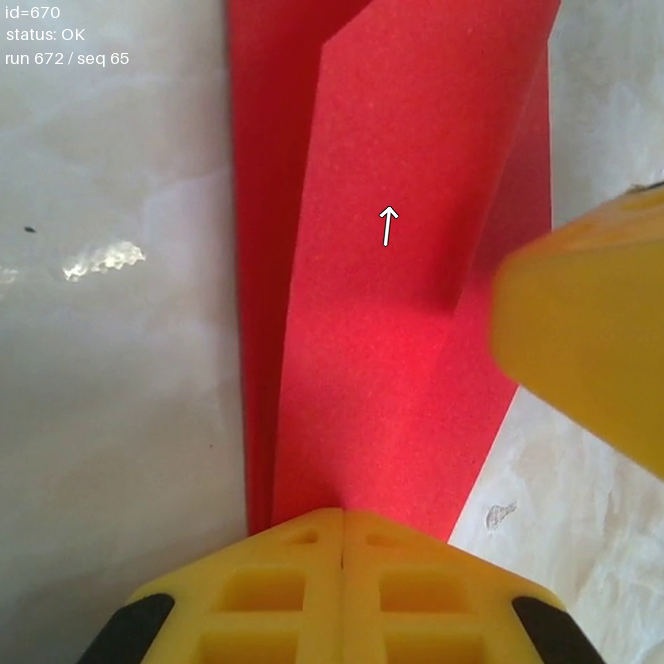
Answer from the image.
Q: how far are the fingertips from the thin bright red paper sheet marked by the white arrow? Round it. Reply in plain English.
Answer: Straight-line range from the fingertips to the thin bright red paper sheet marked by the white arrow: 6 centimetres.
